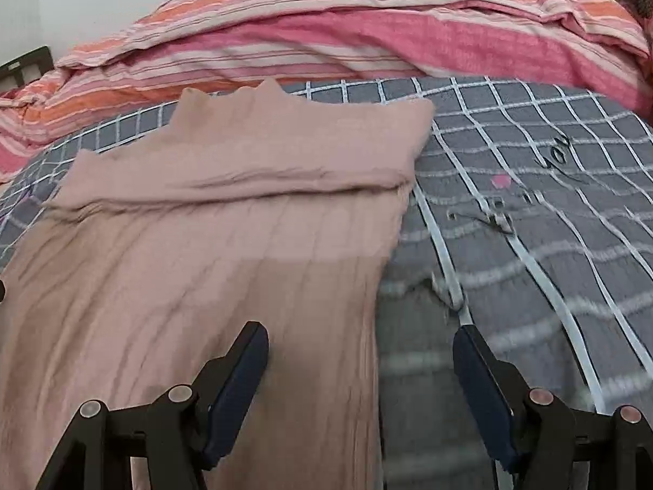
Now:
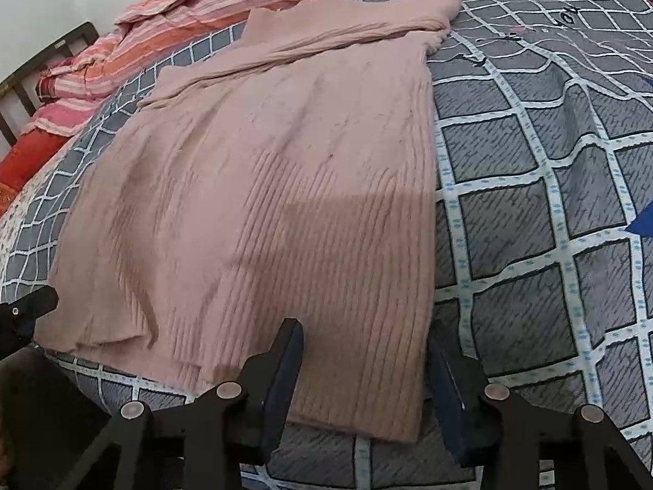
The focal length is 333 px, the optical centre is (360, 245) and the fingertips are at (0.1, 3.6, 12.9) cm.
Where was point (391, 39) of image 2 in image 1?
[332, 199]
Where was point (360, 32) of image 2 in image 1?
[292, 180]
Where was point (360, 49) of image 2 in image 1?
[291, 208]
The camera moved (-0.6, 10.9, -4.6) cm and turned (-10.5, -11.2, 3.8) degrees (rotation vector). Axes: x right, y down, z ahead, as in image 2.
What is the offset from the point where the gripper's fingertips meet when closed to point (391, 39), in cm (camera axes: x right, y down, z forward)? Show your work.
In image 1: (332, 199)
Lens distortion: too large to triangulate
Depth ≈ 23.5 cm
Right of the camera ≈ 2.5 cm
Down from the camera ≈ -16.9 cm
From the fingertips = (right, down, depth) − fingertips = (2.5, -16.9, 23.5) − (0.1, 3.6, 12.9) = (2.4, -20.5, 10.6) cm
Would closing now pinch that exact spot? no
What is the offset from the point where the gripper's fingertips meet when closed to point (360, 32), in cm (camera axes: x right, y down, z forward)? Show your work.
In image 1: (292, 180)
Lens distortion: too large to triangulate
Depth ≈ 25.0 cm
Right of the camera ≈ -0.1 cm
Down from the camera ≈ -18.8 cm
From the fingertips = (right, down, depth) − fingertips = (-0.1, -18.8, 25.0) − (0.1, 3.6, 12.9) = (-0.2, -22.4, 12.1) cm
Would closing now pinch that exact spot? no
